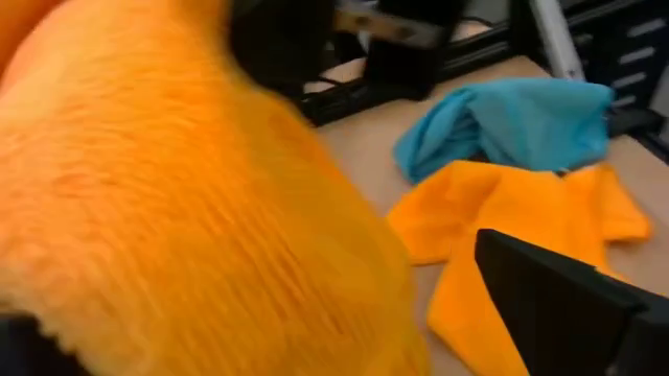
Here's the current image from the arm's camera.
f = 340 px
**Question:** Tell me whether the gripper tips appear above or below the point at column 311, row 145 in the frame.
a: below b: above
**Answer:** a

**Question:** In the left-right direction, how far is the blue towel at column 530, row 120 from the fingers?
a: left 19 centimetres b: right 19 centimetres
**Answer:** b

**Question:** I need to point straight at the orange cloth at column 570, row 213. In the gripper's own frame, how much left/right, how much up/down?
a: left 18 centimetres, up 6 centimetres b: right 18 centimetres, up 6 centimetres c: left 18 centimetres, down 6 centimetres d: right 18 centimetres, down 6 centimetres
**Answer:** d

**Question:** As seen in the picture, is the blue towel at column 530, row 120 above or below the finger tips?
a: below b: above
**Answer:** b

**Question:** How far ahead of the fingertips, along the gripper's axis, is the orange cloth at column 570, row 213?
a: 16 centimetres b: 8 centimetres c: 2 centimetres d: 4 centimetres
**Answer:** a

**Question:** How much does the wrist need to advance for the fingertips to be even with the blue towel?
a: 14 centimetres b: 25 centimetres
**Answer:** b

